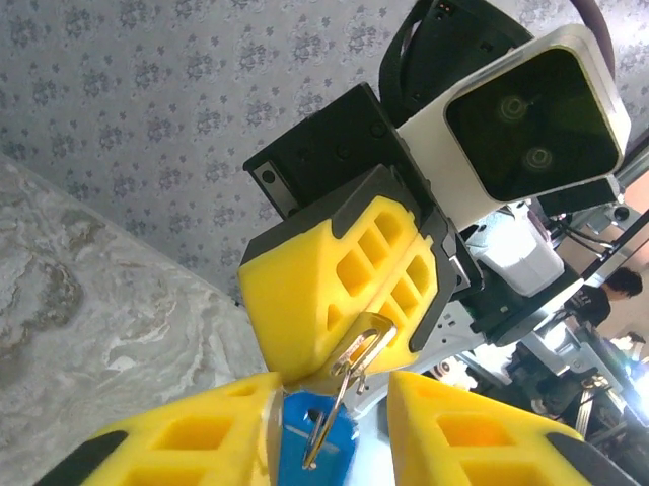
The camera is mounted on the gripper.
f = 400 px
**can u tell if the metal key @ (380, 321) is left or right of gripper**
right

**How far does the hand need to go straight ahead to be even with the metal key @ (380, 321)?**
1.0 centimetres

